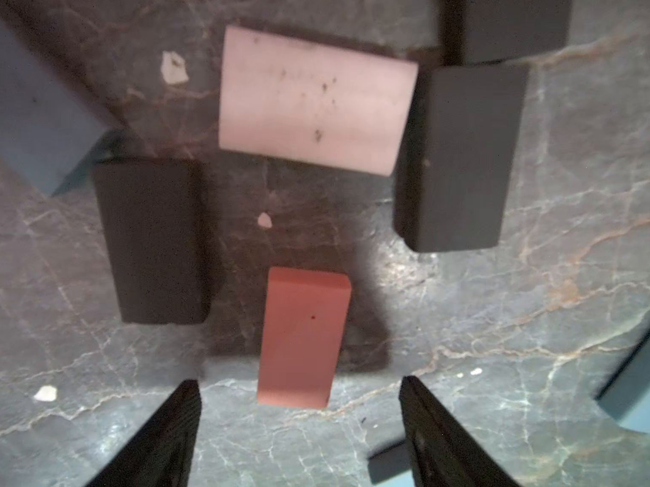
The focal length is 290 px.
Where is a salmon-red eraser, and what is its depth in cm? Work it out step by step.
Location: (303, 337)
Edge pixels: (297, 407), (311, 270)
Size in the image = √((311 − 297)² + (407 − 270)²) = 138 px
Physical size ≈ 4.6 cm
Depth = focal length × physical size / size in the image = 290 × 4.6 / 138 = 9.7 cm
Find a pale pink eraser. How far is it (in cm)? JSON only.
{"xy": [314, 101], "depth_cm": 6.7}
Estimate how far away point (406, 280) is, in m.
0.095
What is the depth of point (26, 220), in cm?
8.4
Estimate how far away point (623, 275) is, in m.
0.097
